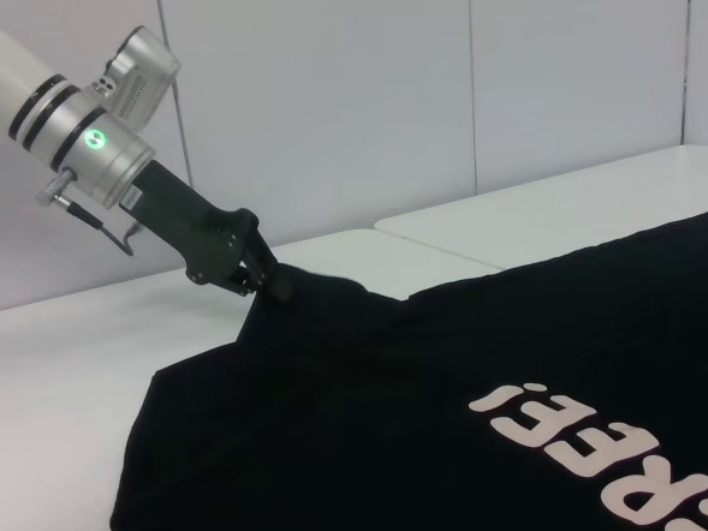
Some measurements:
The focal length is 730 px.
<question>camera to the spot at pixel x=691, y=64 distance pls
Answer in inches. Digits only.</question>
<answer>43.9</answer>
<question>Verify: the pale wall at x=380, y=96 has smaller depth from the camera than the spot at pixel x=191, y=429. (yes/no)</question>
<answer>No.</answer>
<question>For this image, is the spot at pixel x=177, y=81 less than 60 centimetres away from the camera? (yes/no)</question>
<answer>No.</answer>
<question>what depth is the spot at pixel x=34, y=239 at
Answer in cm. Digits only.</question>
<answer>73.2</answer>
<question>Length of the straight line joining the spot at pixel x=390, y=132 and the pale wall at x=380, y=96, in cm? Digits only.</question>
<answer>4.6</answer>
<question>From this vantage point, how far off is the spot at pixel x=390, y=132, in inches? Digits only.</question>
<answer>35.7</answer>
